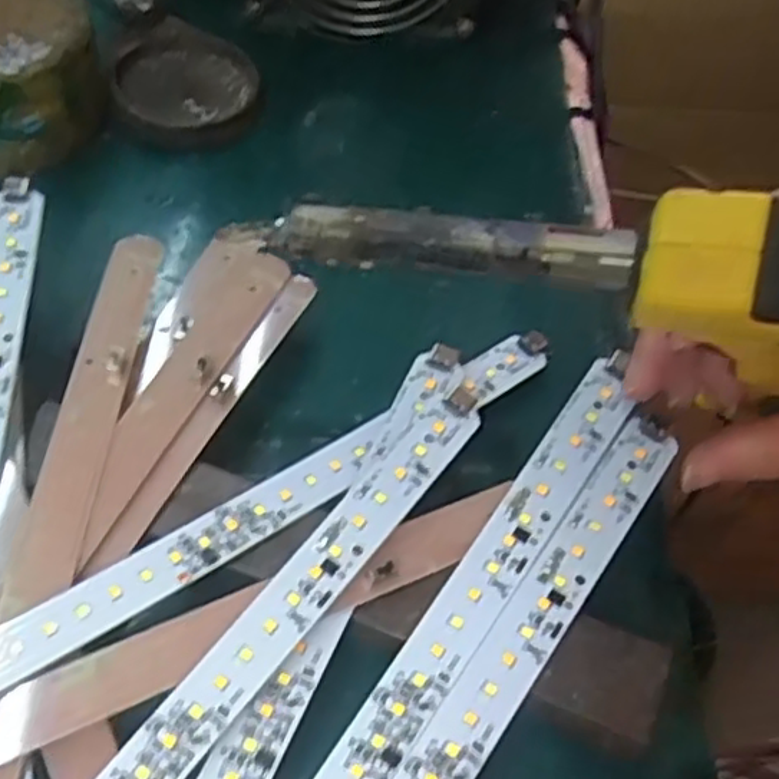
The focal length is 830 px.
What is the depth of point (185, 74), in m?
0.374
